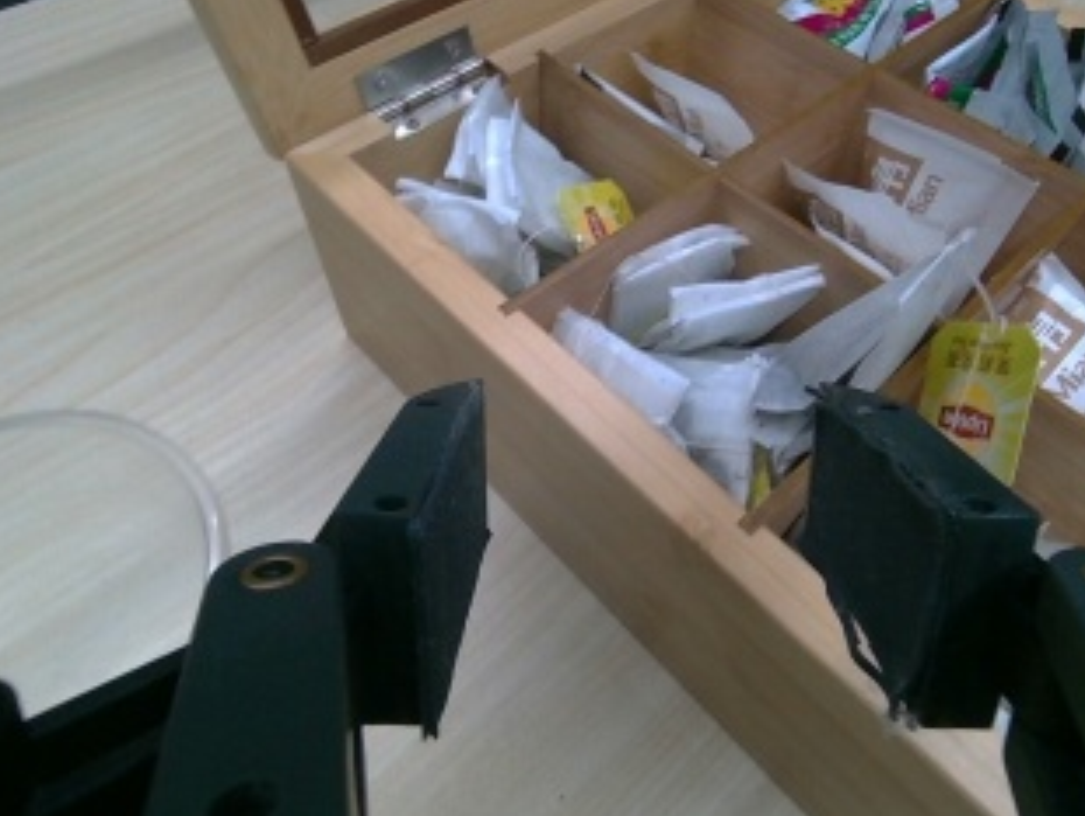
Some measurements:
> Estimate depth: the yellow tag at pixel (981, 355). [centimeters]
14.8 centimeters
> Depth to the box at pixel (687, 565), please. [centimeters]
14.9 centimeters
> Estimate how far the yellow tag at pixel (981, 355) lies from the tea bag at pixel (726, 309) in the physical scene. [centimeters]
5.4 centimeters
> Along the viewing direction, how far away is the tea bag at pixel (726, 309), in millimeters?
176 millimeters
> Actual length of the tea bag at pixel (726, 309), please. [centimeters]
3.8 centimeters
